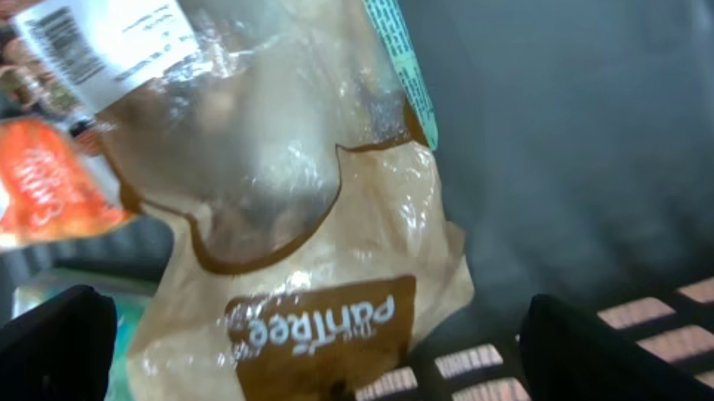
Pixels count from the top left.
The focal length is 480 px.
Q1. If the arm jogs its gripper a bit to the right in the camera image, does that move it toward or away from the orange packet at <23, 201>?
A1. away from

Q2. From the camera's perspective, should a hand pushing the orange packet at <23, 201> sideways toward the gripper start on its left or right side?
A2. left

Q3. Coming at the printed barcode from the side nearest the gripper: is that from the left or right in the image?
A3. right

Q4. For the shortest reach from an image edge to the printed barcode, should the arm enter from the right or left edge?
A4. left

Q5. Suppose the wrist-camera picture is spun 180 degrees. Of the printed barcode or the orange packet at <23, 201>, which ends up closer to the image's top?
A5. the orange packet

